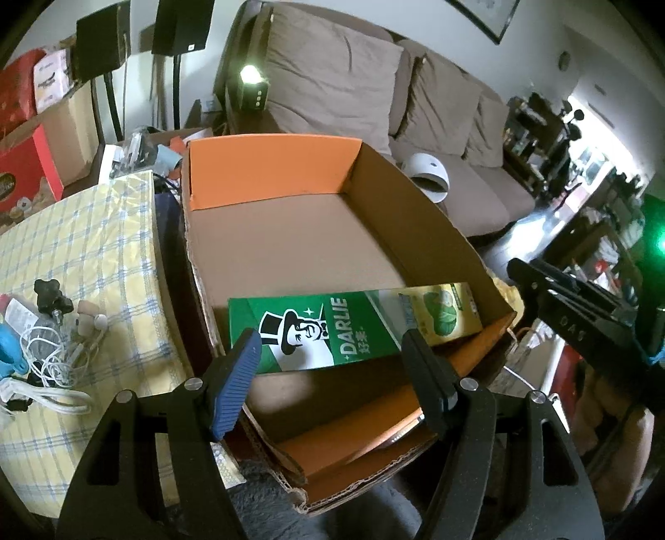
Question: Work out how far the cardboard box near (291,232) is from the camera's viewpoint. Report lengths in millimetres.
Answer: Approximately 304 mm.

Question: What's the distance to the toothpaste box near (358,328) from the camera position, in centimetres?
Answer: 18.7 cm from the camera.

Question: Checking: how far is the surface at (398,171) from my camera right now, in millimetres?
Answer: 302 mm.

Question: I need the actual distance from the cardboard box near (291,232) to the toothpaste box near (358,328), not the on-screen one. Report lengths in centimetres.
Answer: Around 16.1 cm.

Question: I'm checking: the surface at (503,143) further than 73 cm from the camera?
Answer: yes

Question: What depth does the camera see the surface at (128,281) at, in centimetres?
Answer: The depth is 19.4 cm.

